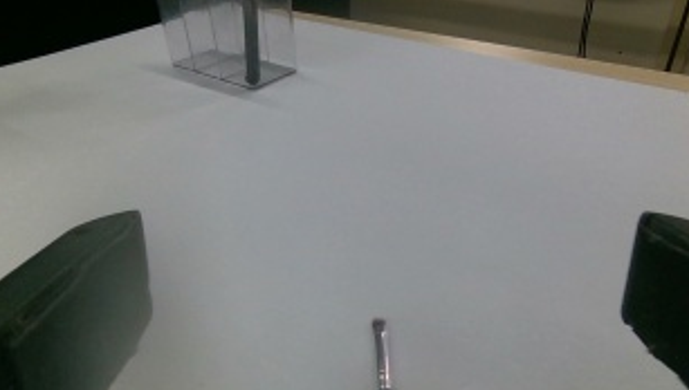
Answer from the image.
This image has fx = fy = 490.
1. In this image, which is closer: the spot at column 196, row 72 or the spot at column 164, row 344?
Pretty sure it's the spot at column 164, row 344.
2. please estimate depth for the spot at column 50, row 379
Estimated at 0.060 meters.
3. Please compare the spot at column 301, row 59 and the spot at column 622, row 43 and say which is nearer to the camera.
That's the spot at column 301, row 59.
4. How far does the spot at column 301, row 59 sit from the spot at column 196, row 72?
roughly 0.104 meters
